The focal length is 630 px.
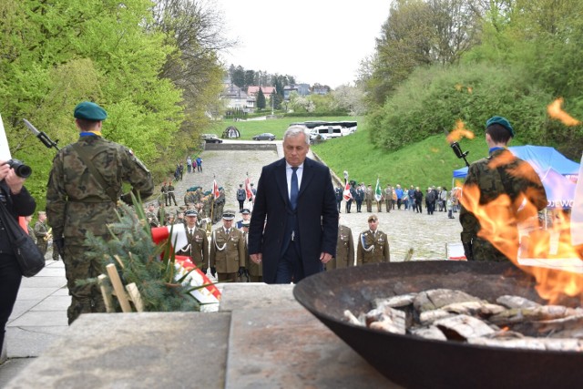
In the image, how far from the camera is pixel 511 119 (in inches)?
1526

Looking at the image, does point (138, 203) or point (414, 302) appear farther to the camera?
point (138, 203)

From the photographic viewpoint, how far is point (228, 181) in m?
42.2

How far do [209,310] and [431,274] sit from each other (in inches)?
67.4

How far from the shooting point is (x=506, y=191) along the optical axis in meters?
4.88

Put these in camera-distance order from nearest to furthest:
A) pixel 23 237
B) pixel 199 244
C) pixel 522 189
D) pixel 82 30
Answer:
pixel 23 237 → pixel 522 189 → pixel 199 244 → pixel 82 30

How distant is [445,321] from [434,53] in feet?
164

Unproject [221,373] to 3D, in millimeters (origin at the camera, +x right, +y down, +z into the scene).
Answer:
(-288, 738, 2611)

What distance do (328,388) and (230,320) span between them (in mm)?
1034

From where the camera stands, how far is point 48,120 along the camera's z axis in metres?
16.3

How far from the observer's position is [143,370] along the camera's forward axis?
8.59 feet

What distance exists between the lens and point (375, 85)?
53844 mm

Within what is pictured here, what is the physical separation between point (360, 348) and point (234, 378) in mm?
511

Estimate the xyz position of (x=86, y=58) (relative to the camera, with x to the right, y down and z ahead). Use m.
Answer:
(-5.64, -3.75, 17.42)

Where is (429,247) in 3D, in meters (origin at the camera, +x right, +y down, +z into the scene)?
(4.26, 1.63, 19.47)

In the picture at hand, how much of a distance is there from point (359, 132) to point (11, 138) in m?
42.5

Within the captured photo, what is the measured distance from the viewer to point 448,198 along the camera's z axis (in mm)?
33031

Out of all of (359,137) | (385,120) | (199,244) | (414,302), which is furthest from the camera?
(359,137)

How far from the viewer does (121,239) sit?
4.23 meters

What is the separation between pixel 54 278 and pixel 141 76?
14.5 m

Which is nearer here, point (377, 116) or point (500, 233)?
point (500, 233)

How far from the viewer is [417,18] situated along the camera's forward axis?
50312 millimetres
